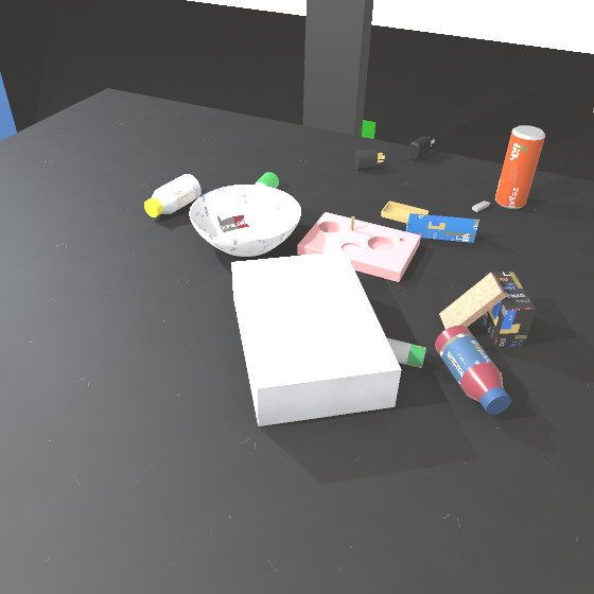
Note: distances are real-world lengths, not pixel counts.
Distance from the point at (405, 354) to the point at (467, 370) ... 7.7 cm
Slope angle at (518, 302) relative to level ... 0°
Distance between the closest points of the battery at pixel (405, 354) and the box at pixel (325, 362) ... 0.7 cm
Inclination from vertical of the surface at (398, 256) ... 90°
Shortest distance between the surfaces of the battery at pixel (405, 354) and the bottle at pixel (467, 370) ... 1.3 cm
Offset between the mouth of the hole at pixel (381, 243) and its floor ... 1.0 cm
